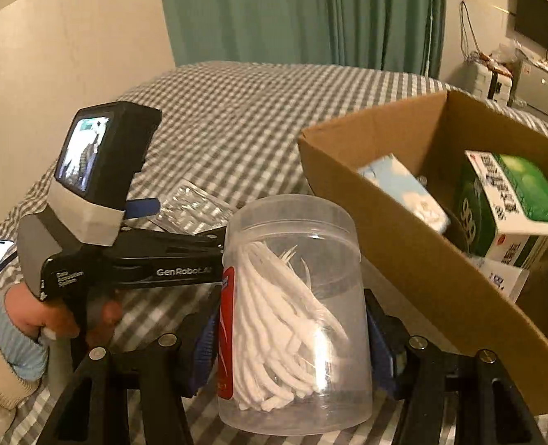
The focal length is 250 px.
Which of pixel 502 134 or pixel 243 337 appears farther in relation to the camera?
pixel 502 134

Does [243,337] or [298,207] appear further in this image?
[298,207]

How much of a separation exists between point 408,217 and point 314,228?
5.1 centimetres

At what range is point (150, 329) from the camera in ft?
0.600

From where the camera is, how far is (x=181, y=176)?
32.3cm

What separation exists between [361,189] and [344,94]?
1.125 ft

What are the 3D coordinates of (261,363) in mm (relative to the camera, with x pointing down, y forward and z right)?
(47, 75, -5)

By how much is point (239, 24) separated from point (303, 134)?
3.605ft

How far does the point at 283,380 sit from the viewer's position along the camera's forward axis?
0.071m

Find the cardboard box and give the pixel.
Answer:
(437, 279)

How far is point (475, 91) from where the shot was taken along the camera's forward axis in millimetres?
1028

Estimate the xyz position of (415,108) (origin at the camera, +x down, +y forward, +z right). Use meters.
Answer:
(-0.103, 0.185, 0.124)

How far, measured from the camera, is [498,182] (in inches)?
4.77

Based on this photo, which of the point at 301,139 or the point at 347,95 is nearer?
the point at 301,139

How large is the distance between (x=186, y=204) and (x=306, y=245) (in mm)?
225

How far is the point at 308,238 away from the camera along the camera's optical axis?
0.316 feet

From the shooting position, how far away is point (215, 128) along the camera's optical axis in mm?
397

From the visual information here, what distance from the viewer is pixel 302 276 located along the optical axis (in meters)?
0.089
